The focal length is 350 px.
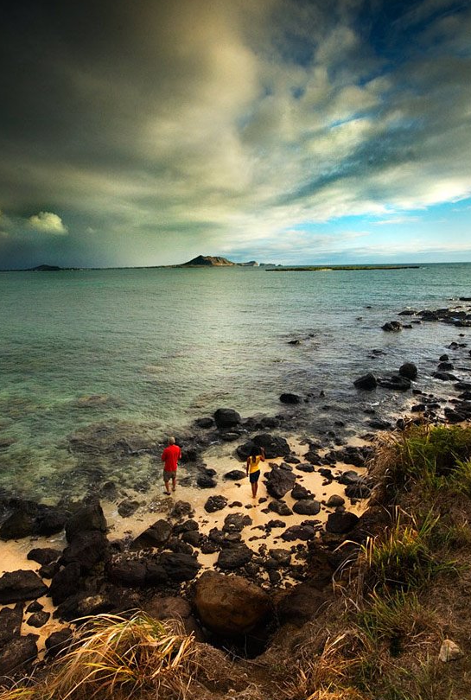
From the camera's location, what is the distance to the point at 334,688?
3.89m

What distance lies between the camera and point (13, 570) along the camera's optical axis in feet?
27.4

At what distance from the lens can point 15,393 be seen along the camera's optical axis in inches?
835

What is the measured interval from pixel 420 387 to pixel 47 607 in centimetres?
1969

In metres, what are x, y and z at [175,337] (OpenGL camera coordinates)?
(-6.24, 1.26, -36.44)

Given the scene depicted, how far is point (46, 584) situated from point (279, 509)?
592cm

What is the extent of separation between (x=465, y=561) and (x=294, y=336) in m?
30.8

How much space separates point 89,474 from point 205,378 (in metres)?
11.5

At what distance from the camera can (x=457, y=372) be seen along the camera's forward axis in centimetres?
2289

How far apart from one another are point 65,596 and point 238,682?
491cm

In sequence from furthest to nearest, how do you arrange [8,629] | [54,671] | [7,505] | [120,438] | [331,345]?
[331,345], [120,438], [7,505], [8,629], [54,671]

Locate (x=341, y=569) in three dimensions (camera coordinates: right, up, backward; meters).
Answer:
(2.02, -4.19, -6.65)

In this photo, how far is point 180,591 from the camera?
736cm

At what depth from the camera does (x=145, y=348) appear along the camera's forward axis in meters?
31.7

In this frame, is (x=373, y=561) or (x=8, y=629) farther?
(x=8, y=629)

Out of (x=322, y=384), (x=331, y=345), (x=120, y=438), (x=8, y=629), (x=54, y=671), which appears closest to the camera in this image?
(x=54, y=671)

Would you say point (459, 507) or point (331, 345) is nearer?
point (459, 507)

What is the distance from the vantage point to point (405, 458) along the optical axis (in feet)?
22.8

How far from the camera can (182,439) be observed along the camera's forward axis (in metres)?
14.8

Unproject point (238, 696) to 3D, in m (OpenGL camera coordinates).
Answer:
(0.04, -3.94, -3.94)

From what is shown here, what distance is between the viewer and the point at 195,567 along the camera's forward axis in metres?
7.88

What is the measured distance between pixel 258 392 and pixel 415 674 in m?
16.6

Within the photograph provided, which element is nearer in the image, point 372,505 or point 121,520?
point 372,505
